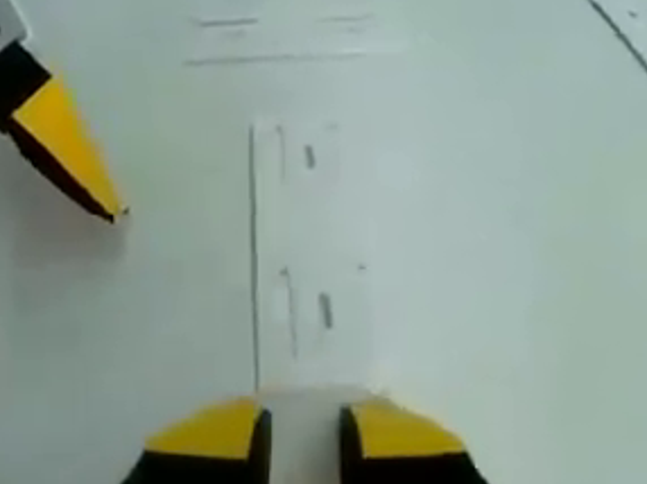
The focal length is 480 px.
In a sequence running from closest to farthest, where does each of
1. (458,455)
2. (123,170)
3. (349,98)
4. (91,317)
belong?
(458,455)
(91,317)
(123,170)
(349,98)

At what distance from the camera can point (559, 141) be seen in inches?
7.34

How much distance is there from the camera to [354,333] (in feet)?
0.462

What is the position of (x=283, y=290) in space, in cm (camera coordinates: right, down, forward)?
(-1.2, 1.5, 14.7)

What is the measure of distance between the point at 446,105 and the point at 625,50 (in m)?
0.147

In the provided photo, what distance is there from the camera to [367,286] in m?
0.149

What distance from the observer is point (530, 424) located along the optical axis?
0.126 metres

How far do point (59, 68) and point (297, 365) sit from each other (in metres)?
0.185

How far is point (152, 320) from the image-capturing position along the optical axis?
14.0cm

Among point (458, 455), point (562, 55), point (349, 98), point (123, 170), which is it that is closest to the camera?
point (458, 455)

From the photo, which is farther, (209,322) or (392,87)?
(392,87)

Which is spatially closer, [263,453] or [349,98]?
[263,453]

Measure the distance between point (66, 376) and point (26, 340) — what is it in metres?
0.020

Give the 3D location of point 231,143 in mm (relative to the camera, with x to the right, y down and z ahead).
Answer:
(-35, -37, 178)

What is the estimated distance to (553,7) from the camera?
0.250 metres

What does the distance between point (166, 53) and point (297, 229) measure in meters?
0.119

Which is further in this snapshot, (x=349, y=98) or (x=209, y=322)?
(x=349, y=98)

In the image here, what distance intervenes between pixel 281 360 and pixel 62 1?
258 mm

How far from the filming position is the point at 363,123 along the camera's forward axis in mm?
186

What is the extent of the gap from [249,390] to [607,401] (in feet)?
0.366

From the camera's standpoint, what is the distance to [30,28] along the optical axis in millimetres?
222

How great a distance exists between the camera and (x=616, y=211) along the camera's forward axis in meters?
0.167

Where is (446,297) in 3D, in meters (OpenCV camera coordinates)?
(0.039, 0.018, 0.148)
